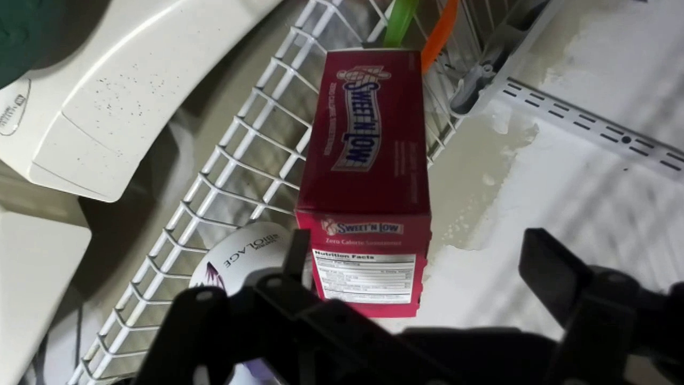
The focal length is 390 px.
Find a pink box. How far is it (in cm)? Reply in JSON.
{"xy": [368, 160], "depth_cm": 20.3}
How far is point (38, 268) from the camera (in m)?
0.435
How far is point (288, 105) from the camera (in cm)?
28.3
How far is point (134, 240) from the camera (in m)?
0.819
